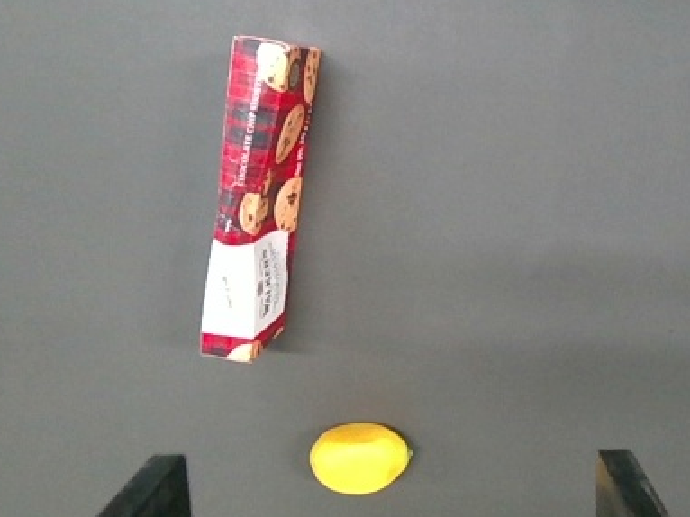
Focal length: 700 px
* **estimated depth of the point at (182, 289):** 60cm.
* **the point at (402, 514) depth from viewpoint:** 63cm.
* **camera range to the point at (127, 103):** 56cm.
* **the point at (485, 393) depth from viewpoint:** 59cm.
